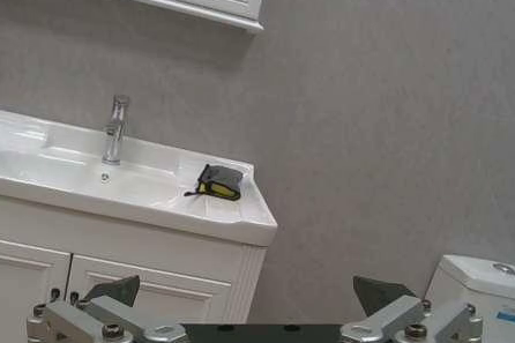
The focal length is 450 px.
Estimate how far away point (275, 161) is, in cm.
131.1
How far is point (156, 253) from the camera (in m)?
0.871
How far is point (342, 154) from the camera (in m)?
1.313
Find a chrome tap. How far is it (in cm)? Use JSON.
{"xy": [117, 126], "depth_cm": 117.0}
